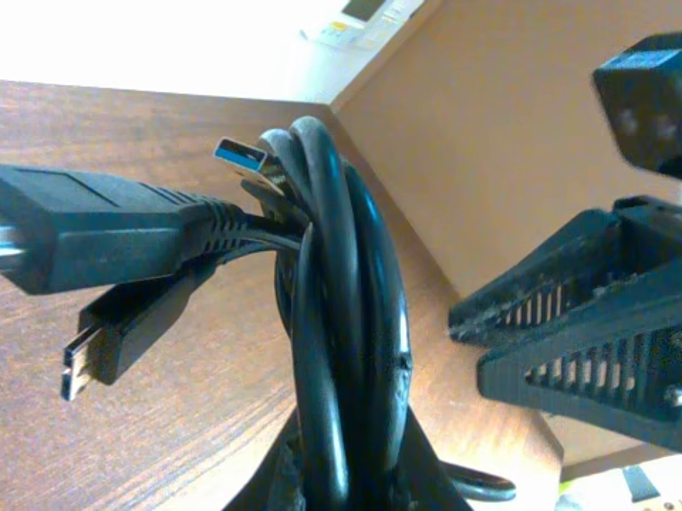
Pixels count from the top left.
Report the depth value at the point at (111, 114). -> 53.3 centimetres
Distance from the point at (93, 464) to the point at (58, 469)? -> 2.1 centimetres
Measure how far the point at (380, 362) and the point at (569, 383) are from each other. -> 10.8 centimetres
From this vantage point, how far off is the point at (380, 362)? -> 6.8 centimetres
